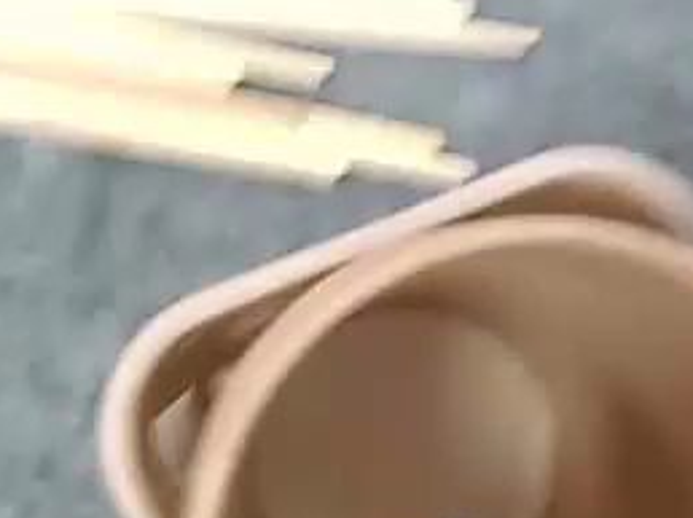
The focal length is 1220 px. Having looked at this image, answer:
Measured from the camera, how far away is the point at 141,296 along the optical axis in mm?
294

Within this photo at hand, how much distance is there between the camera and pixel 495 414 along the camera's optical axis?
10.89 inches

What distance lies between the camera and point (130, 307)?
29.3cm

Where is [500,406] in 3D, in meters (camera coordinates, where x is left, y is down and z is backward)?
(-0.035, 0.034, -0.276)

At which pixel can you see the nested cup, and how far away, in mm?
(495,433), 277 mm

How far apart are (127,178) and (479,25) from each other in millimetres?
93

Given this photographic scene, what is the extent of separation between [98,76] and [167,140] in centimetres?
2.0

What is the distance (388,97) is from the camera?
0.30 meters

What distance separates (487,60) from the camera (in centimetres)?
30.7

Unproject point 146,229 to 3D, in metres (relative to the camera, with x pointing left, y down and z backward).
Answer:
(0.046, -0.006, -0.295)

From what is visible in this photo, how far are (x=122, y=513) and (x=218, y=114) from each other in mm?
96

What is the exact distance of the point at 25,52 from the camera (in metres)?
0.29

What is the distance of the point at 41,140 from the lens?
0.962 feet

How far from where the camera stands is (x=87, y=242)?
29.3cm
